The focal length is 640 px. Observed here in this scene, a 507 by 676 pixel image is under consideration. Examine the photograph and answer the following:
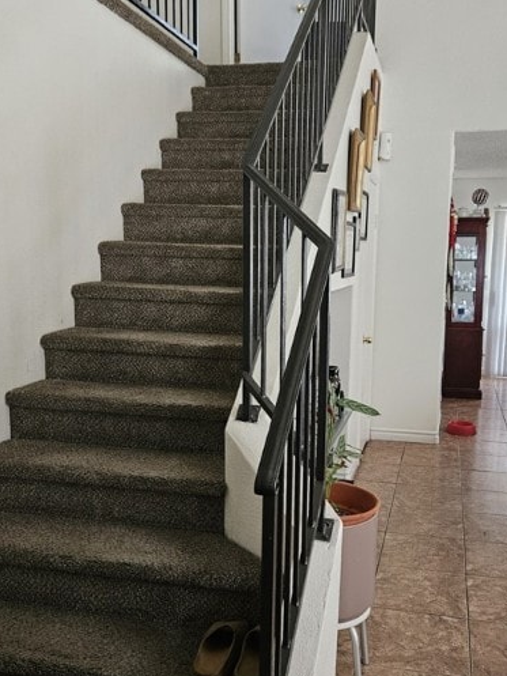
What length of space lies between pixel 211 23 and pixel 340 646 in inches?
193

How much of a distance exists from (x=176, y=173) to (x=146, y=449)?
1816 millimetres

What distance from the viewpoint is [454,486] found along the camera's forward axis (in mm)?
4397

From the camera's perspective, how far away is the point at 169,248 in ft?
10.4

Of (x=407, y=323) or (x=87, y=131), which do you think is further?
(x=407, y=323)

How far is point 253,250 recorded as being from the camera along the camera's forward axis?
2127mm

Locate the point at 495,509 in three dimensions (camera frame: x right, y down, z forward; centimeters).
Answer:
(158, 111, 399)

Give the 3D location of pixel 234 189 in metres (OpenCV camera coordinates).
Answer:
(-0.10, -0.81, 3.54)

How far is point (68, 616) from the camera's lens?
2.01m

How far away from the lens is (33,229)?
276 cm

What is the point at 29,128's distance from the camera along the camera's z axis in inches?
106

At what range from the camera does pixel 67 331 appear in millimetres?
2918

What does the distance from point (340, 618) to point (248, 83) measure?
3508 millimetres

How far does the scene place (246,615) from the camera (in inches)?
74.4

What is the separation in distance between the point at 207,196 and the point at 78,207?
2.58 feet

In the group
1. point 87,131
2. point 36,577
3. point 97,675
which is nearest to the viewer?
point 97,675

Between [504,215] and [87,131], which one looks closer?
[87,131]

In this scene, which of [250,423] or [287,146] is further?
[287,146]

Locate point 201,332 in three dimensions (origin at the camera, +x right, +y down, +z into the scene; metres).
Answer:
(-0.23, -0.02, 2.88)

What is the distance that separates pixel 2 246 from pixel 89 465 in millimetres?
936

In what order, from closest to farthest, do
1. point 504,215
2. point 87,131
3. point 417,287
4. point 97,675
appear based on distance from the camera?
point 97,675 < point 87,131 < point 417,287 < point 504,215

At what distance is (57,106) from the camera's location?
9.48ft

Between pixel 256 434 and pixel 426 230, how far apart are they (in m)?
3.61
